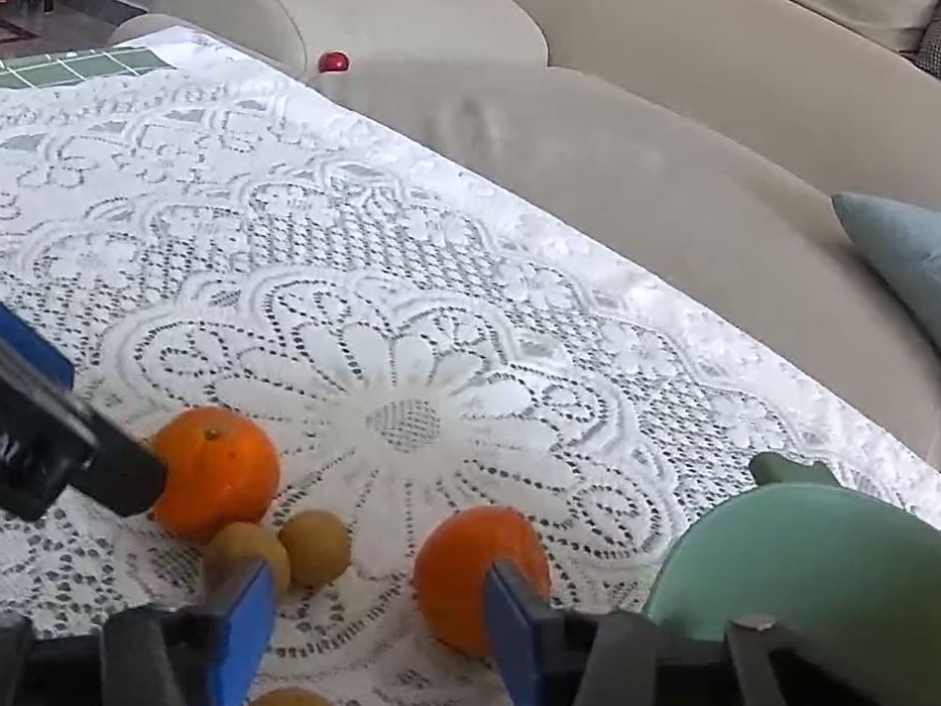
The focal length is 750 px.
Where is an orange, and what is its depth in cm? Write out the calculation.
Pixel: (454, 555)
Opposite edges: (428, 626), (530, 524)
Apparent size = sqrt((530 - 428)**2 + (626 - 524)**2) = 144 px
Real size ~ 4.3 cm
Depth = focal length * real size / apparent size = 750 * 4.3 / 144 = 22.4 cm
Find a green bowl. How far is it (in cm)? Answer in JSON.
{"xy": [840, 564], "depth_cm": 20.3}
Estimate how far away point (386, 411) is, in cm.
30.7
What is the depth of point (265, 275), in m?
0.368
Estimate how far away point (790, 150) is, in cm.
97.8
